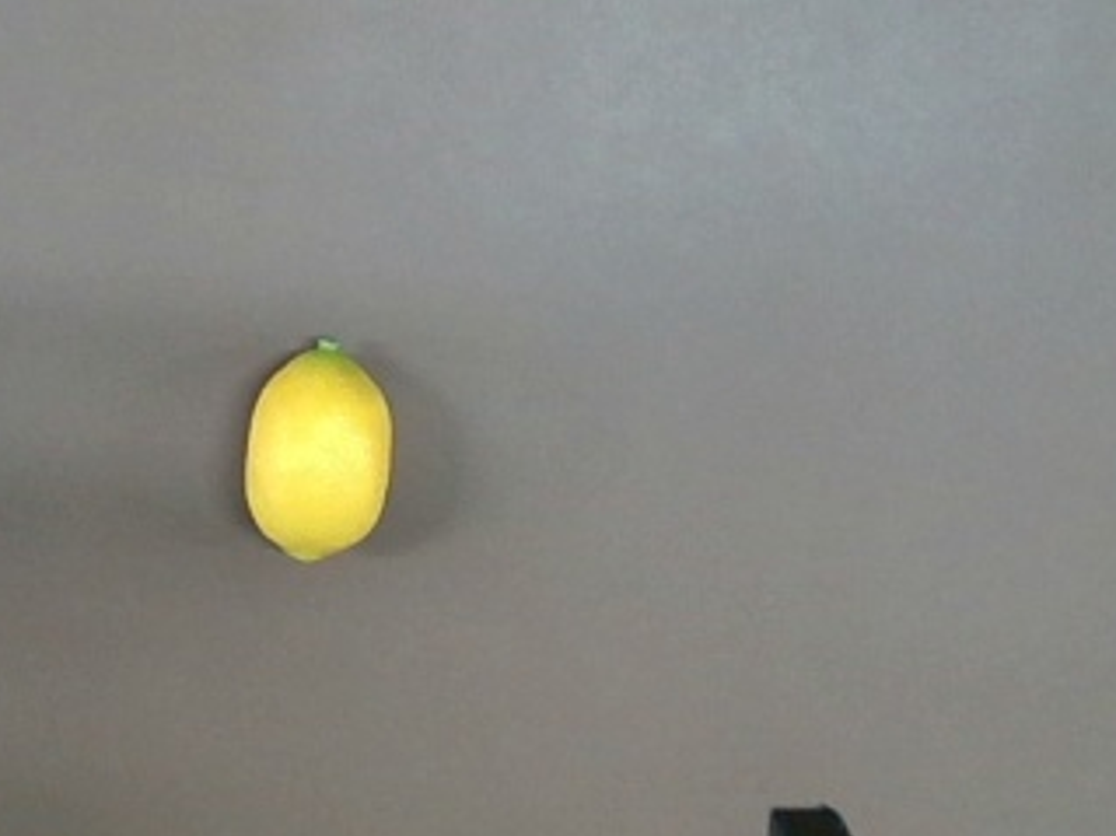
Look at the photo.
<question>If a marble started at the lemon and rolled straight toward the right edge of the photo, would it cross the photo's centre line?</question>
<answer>yes</answer>
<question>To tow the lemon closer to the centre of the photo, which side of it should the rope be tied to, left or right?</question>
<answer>right</answer>
